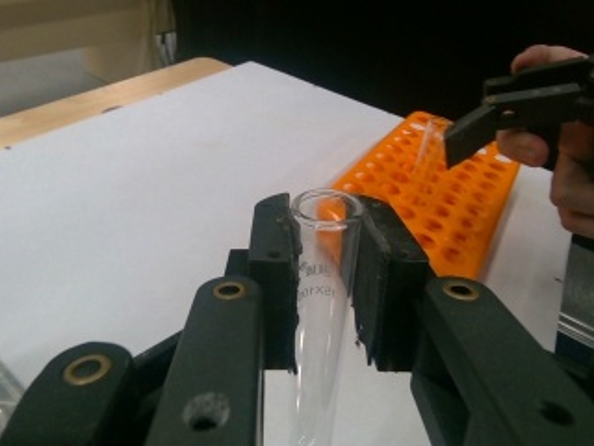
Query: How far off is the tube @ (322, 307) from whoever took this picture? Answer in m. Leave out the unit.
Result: 0.09
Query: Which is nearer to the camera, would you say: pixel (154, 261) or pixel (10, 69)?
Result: pixel (154, 261)
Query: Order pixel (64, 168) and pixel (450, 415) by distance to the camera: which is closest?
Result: pixel (450, 415)
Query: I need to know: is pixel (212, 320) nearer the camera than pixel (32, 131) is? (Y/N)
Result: Y
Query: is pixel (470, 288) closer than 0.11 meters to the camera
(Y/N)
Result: Y
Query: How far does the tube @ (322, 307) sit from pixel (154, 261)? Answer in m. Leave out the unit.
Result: 0.24
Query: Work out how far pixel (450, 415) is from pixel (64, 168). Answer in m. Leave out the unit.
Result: 0.40
